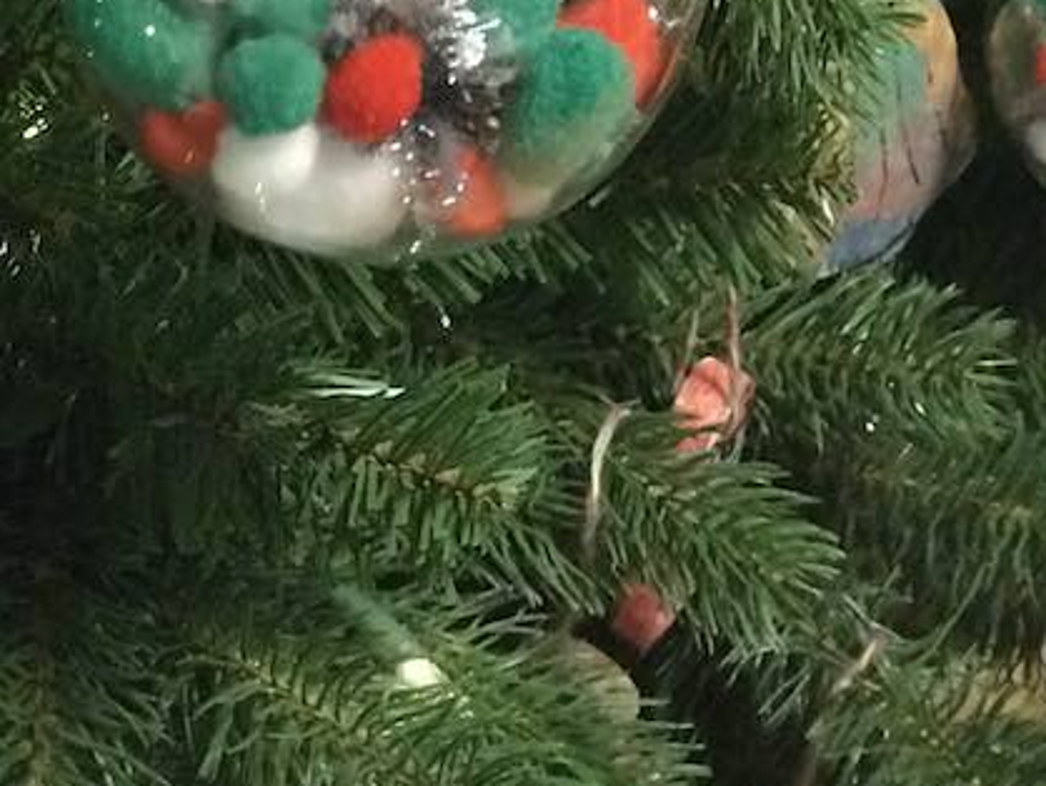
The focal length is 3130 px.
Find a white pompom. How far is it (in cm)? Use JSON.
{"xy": [326, 201], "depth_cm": 38.7}
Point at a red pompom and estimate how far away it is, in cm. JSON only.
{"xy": [621, 28], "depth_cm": 39.6}
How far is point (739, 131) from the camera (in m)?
0.476
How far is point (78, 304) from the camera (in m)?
0.444
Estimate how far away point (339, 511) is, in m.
0.453
